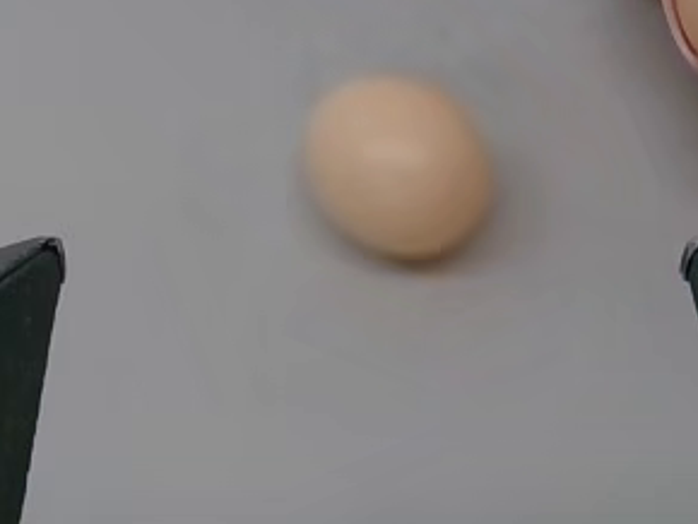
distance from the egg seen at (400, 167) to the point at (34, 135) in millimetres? Roughly 122 millimeters.
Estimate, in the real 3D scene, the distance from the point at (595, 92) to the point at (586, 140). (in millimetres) About 17 millimeters apart.
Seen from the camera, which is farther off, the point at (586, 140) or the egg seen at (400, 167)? the point at (586, 140)
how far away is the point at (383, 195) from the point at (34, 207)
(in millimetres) It's about 104 millimeters.
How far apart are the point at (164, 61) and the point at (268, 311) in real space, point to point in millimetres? That's roughly 100 millimeters.
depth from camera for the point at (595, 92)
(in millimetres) 249 millimeters or so.
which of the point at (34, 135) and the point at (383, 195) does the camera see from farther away The more distant is the point at (34, 135).
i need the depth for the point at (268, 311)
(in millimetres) Looks like 223 millimeters.
